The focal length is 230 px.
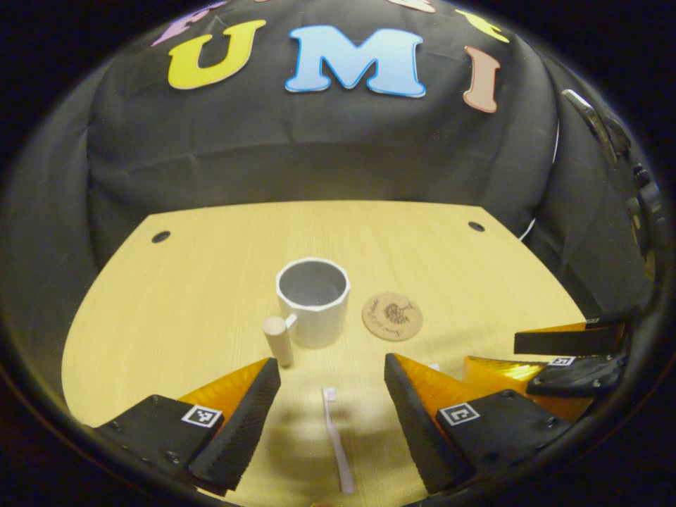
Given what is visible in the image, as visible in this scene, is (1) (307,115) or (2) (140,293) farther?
(1) (307,115)

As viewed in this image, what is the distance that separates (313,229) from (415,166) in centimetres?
37.6

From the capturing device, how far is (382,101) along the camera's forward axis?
0.46 metres

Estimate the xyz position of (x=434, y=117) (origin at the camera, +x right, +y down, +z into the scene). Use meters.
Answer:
(0.283, -0.442, 0.492)

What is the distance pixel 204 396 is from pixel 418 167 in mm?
711

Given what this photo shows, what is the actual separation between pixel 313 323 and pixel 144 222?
715 mm

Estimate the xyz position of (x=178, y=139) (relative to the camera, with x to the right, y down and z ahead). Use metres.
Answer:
(-0.435, -0.364, 0.429)

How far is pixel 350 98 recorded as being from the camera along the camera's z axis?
44.5 centimetres

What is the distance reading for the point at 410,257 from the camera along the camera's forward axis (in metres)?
0.45

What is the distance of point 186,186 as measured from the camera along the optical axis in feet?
1.78

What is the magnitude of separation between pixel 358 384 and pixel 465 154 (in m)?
0.75

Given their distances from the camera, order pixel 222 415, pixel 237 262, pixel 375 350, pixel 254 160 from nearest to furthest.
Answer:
pixel 222 415 < pixel 375 350 < pixel 237 262 < pixel 254 160

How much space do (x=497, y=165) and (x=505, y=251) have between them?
366mm

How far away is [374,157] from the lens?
1.866ft

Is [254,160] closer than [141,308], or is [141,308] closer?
[141,308]

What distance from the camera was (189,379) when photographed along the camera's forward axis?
8.09 inches

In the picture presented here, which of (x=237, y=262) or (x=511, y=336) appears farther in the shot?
(x=237, y=262)

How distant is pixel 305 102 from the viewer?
44.0 centimetres

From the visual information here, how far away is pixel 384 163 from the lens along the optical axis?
1.915ft

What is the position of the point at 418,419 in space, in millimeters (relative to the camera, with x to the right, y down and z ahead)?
(36, 79, 66)

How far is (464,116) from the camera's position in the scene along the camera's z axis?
0.48m

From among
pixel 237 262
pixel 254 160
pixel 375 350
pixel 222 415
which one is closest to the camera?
pixel 222 415

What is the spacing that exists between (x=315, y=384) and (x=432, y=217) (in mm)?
575
